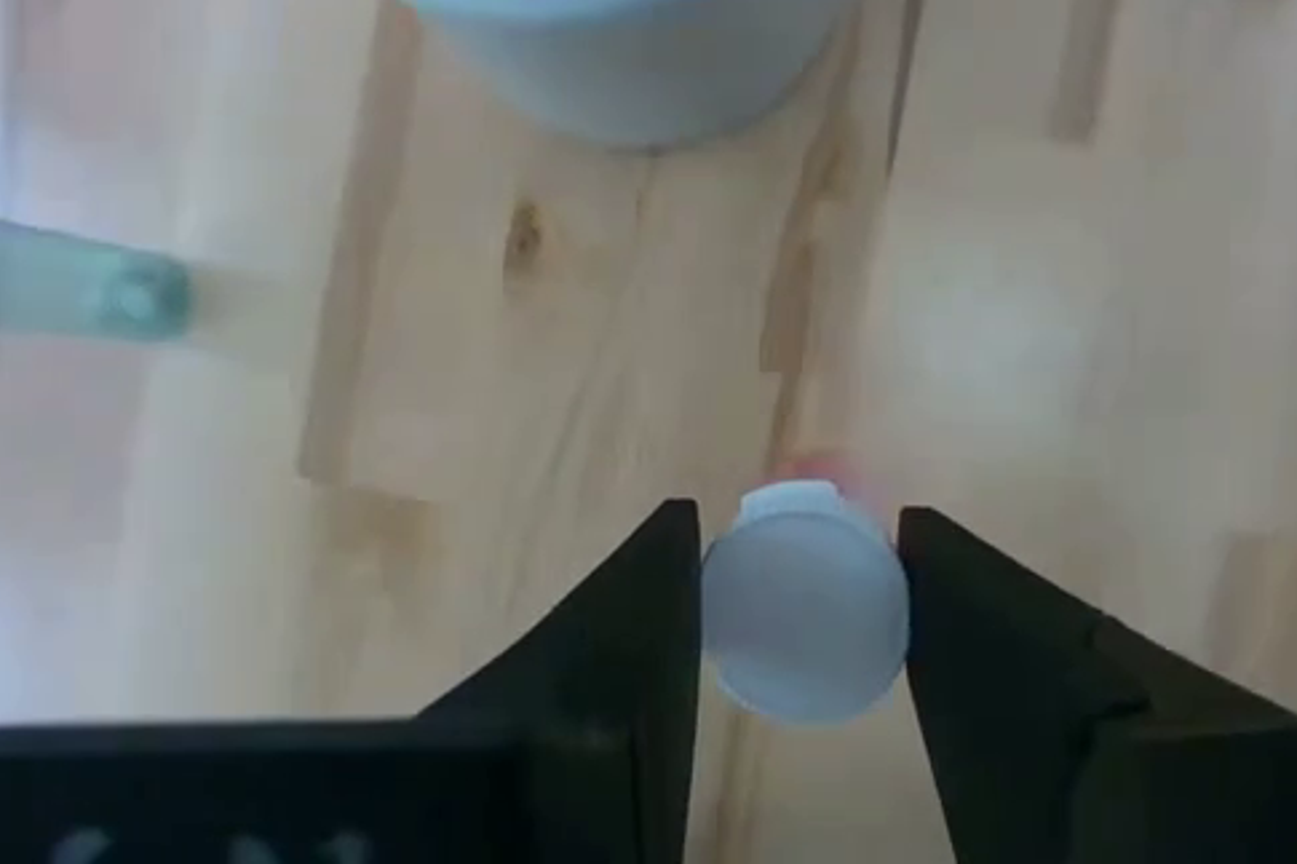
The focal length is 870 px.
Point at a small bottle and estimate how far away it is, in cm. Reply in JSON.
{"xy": [803, 603], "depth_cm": 10.0}
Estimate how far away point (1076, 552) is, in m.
0.196
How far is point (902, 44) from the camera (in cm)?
19.8
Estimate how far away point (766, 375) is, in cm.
20.2
